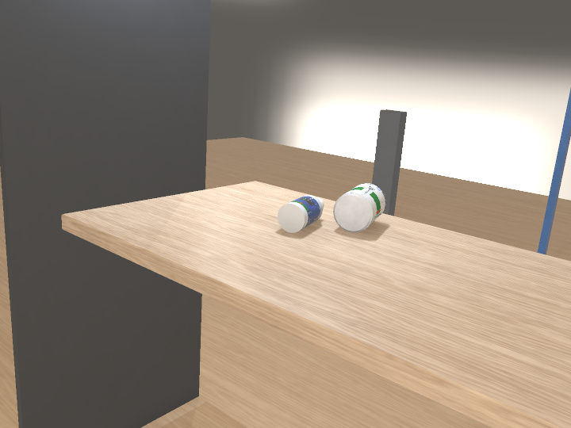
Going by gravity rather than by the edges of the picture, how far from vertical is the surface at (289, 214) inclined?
0°
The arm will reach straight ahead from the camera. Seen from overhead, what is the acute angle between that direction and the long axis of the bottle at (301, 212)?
24°
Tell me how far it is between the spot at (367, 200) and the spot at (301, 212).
12.2 centimeters
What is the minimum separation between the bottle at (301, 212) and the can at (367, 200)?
2.6 centimeters
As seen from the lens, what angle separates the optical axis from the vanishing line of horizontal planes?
15°
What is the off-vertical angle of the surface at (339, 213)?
0°
